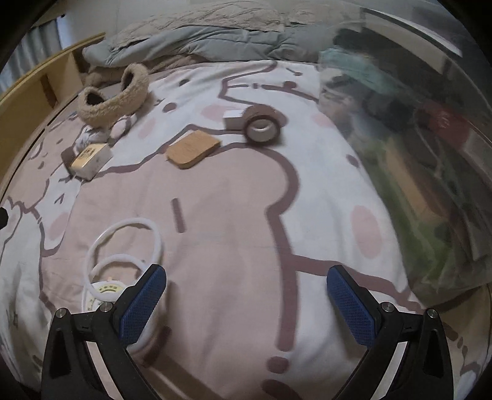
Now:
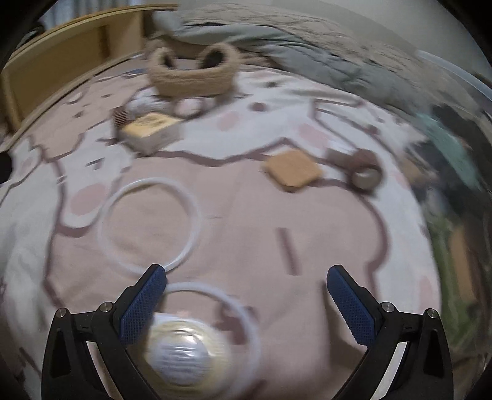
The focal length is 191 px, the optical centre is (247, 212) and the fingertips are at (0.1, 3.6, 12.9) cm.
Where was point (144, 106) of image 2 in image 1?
[85, 141]
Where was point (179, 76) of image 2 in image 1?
[99, 109]
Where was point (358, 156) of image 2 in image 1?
[246, 114]
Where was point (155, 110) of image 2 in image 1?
[91, 142]
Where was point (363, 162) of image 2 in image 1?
[249, 117]
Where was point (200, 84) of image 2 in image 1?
[115, 109]
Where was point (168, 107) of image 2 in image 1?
[101, 135]
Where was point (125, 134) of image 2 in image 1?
[73, 169]
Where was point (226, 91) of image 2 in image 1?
[142, 104]
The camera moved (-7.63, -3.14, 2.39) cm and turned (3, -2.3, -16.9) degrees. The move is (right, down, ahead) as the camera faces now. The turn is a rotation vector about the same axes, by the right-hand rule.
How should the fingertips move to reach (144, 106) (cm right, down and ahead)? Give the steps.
In image 1: (85, 141)
Lens distortion: too large to triangulate
Depth by eye ≈ 20.4 cm
Right of the camera ≈ -14.0 cm
Down from the camera ≈ -14.4 cm
Offset = (right, down, depth) - fingertips = (-14.0, -14.4, 20.4) - (0.1, 3.6, 12.9) = (-14.1, -18.0, 7.5) cm
Between the fingers? no
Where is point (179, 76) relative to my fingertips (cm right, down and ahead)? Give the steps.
In image 1: (99, 109)
Lens distortion: too large to triangulate
Depth by eye ≈ 18.2 cm
Right of the camera ≈ -8.5 cm
Down from the camera ≈ -17.0 cm
Offset = (right, down, depth) - fingertips = (-8.5, -17.0, 18.2) - (0.1, 3.6, 12.9) = (-8.6, -20.6, 5.3) cm
Between the fingers? no
